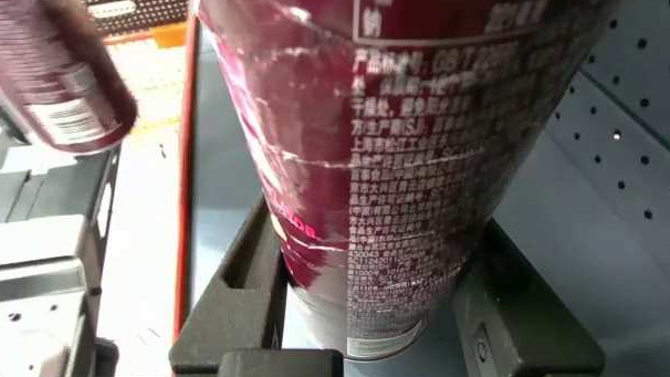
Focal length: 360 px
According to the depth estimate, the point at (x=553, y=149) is 30 cm from the camera.
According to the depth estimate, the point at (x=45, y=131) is 21 cm from the camera.
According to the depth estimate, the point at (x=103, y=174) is 44 cm from the camera.
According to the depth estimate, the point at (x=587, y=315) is 21 cm from the camera.
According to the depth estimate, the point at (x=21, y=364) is 31 cm from the camera.
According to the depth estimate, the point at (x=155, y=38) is 69 cm from the camera.
